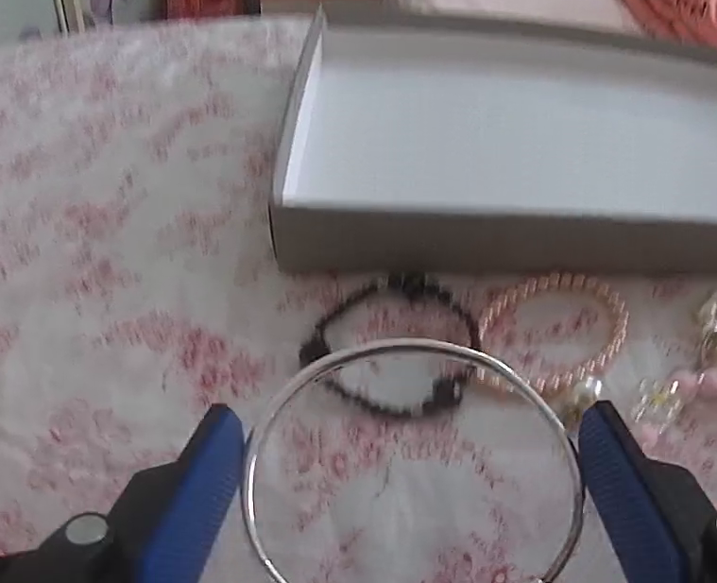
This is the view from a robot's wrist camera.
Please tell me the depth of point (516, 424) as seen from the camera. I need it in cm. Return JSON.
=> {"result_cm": 18}
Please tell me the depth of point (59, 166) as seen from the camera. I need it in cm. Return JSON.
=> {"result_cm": 29}
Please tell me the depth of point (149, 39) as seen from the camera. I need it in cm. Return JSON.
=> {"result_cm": 41}
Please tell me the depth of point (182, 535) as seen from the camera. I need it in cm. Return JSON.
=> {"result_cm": 8}
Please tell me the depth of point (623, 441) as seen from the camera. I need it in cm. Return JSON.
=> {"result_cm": 9}
